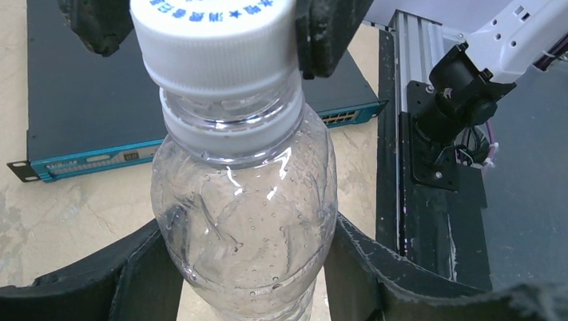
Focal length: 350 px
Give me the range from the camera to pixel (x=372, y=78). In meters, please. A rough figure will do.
Estimated at 0.60 m.
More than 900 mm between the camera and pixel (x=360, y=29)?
No.
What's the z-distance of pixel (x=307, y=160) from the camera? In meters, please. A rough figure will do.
0.09 m.
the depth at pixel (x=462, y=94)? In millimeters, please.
Estimated at 425 mm.
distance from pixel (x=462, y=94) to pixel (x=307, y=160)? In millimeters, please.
roughly 405 mm
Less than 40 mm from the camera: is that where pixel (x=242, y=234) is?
No.
